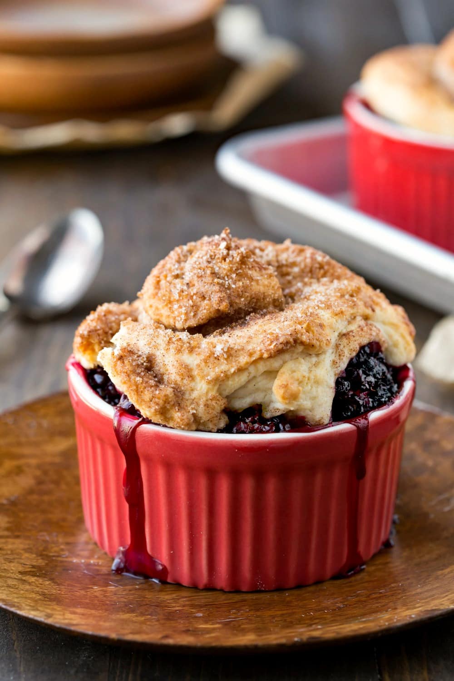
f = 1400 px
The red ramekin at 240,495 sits 39.9 cm from the camera.
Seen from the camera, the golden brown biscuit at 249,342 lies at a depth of 39.4 cm.
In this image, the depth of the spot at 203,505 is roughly 40.2 cm.
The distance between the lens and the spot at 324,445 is 39.2 cm.
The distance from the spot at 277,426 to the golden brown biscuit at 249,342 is 2.5 cm.
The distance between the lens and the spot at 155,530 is 40.8 cm.
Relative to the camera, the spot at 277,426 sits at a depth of 39.4 cm.
